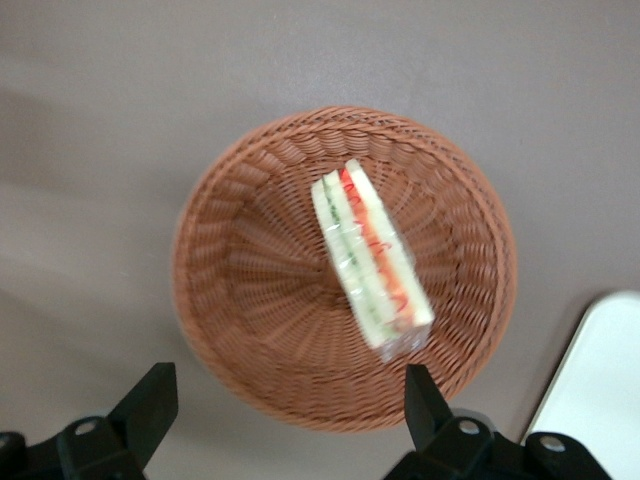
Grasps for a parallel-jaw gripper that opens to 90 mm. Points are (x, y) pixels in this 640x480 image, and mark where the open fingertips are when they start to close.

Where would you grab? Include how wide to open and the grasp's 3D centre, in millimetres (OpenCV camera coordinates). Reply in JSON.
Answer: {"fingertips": [[342, 301], [420, 264]], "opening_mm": 62, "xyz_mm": [42, 27, 281]}

